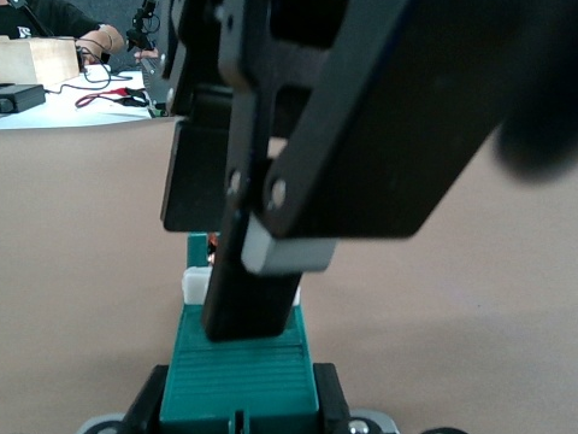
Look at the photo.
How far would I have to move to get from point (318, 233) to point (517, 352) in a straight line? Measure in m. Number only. 0.137
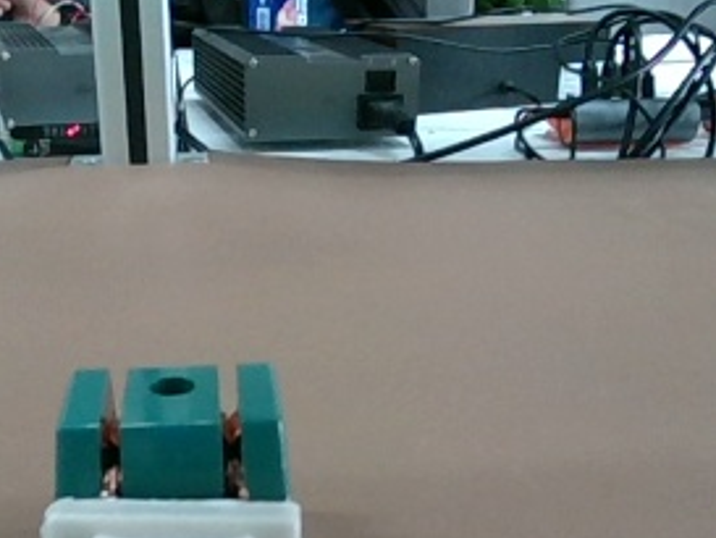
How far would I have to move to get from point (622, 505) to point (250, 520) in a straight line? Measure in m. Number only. 0.128
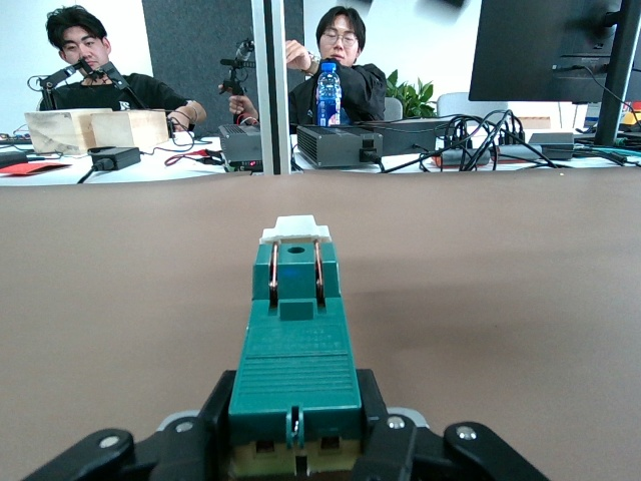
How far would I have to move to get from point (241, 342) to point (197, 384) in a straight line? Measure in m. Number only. 0.034
